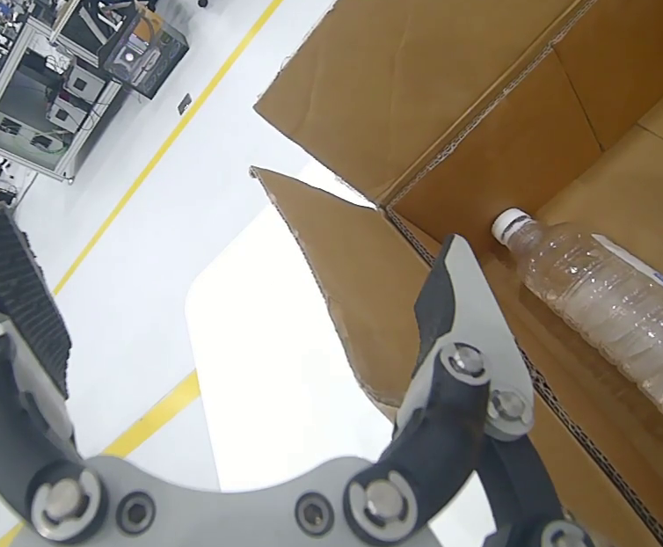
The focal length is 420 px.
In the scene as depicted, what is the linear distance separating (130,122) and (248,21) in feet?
3.997

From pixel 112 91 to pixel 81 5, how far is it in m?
0.666

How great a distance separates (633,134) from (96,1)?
10.465 feet

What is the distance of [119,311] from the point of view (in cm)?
202.0

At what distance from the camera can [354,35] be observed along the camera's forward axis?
0.260 m

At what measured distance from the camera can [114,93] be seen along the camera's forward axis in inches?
111.74

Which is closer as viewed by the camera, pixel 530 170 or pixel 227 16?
pixel 530 170

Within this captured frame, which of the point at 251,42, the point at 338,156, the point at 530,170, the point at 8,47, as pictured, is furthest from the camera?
the point at 8,47

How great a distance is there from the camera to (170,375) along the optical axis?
163.5 cm

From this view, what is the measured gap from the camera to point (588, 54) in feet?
1.031

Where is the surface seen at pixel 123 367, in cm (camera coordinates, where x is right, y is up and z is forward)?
(-95.0, -44.9, 185.1)

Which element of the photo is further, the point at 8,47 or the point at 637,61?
the point at 8,47

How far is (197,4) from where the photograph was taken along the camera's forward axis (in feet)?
8.531

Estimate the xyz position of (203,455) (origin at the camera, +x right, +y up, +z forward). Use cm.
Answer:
(-42.1, -61.0, 141.0)

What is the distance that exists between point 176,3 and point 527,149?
3499 millimetres

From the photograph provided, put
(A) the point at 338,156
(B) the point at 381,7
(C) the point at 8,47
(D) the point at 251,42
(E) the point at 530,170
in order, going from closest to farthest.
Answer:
(B) the point at 381,7 < (A) the point at 338,156 < (E) the point at 530,170 < (D) the point at 251,42 < (C) the point at 8,47

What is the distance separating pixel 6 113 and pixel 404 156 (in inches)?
143.69

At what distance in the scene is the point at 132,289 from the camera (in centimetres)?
201.5

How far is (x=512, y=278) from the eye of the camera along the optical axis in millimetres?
418

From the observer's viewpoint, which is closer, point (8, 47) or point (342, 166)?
point (342, 166)

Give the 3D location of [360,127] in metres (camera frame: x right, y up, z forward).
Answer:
(0.021, 0.102, 0.296)

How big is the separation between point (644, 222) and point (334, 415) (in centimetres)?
33.1

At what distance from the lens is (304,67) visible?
265mm
